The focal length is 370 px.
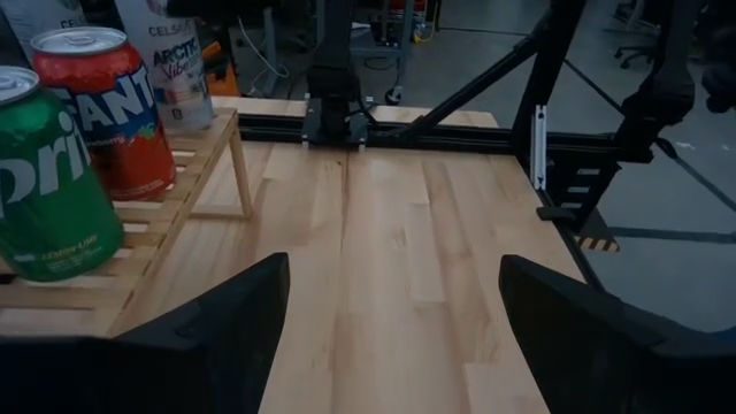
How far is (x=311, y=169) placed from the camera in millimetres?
657

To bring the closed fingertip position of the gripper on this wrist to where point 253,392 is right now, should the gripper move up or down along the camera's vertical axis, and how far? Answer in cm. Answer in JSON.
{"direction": "down", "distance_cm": 2.0}

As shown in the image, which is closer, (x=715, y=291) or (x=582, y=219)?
(x=582, y=219)

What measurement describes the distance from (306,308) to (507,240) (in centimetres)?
31.2

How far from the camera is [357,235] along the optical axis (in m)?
0.541

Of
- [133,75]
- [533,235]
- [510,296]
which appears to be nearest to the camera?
[510,296]

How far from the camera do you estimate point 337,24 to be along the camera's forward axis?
2.019 feet

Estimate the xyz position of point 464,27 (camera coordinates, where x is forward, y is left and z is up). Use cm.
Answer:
(470.6, -118.9, 233.8)

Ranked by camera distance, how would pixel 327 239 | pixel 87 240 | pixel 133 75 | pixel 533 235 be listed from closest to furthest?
pixel 87 240 → pixel 133 75 → pixel 327 239 → pixel 533 235

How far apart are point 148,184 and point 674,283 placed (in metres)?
2.160

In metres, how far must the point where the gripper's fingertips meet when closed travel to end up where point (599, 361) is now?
0.053

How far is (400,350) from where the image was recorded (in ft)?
1.342

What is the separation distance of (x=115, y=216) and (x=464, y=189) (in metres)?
0.520

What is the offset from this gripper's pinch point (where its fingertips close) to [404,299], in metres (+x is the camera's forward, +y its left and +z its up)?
(0.351, -0.032, -0.091)

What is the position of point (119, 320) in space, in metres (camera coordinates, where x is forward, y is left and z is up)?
(0.231, 0.157, -0.068)

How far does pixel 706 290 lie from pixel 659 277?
7.69 inches

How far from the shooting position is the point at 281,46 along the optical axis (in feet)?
11.790

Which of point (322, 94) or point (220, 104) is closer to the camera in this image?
point (322, 94)

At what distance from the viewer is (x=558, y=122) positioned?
2.891 m

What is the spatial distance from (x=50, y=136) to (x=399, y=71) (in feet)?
10.146

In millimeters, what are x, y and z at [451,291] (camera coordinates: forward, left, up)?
(476, -103, -103)

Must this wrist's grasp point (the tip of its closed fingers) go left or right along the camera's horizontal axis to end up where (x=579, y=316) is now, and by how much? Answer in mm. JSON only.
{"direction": "right", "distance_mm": 32}

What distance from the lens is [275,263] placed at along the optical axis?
9.6 cm

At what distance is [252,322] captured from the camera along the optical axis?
77 millimetres

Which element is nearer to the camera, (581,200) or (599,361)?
(599,361)

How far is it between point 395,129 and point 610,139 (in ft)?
1.509

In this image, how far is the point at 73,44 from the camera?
24.3cm
